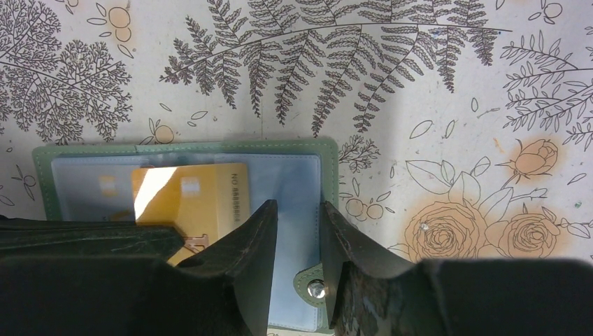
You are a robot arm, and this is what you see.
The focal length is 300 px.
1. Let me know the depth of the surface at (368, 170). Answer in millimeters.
It's 150mm away.
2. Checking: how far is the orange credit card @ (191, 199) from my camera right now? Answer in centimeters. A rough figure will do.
Approximately 15cm.
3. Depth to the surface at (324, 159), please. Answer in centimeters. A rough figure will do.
Depth: 15cm.
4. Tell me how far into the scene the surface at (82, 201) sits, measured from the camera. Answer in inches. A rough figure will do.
It's roughly 7in from the lens.
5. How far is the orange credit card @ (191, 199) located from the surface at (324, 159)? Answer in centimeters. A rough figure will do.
~7cm
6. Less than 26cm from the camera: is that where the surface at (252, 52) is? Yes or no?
Yes.
